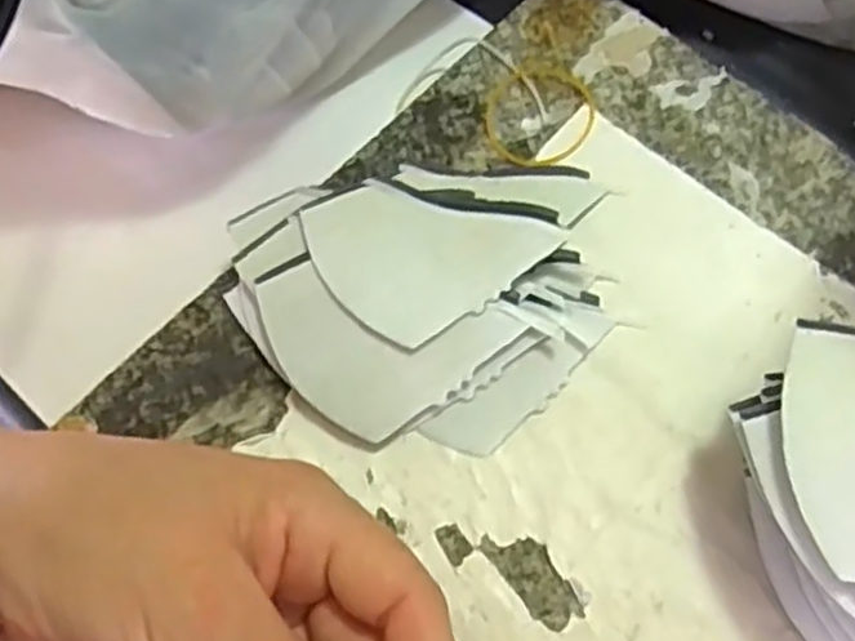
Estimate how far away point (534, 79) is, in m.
0.36
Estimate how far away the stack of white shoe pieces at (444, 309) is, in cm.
32.4
